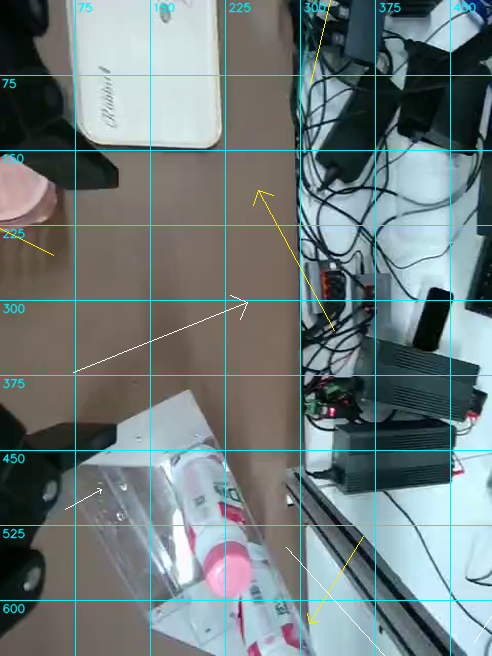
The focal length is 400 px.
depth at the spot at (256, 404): 73cm
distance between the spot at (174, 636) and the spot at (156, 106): 87cm
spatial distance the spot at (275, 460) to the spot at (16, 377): 47cm
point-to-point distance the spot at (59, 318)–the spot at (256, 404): 37cm
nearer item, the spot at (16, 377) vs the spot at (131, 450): the spot at (131, 450)
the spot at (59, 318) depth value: 63cm
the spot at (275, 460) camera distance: 75cm
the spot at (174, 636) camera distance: 66cm
